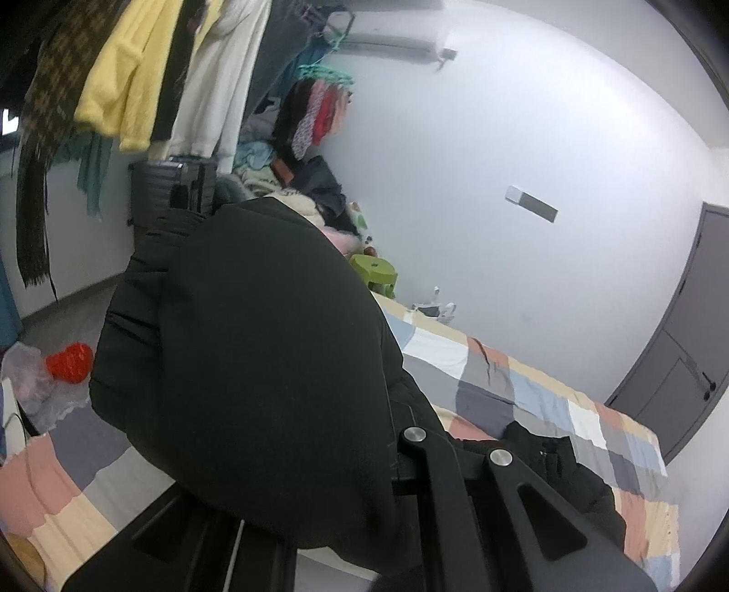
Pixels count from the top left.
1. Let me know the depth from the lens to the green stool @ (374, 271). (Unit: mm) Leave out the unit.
1585
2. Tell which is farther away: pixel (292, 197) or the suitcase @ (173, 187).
pixel (292, 197)
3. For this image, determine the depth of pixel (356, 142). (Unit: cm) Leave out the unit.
163.6
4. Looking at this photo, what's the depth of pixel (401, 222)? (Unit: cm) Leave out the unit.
174.4
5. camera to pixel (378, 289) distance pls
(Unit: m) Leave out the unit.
1.655
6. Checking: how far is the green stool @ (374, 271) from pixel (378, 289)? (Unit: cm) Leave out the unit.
12.3
